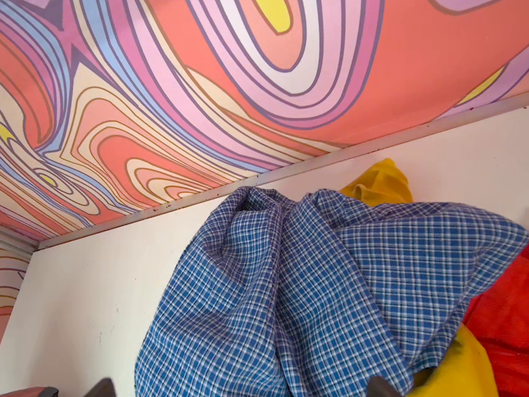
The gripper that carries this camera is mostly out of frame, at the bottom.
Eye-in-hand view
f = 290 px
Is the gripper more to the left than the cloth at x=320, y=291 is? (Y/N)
Y
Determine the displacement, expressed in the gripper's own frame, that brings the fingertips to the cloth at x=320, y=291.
right: 6.6cm; down: 5.6cm; forward: 11.7cm
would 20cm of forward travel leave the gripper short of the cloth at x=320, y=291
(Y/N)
N
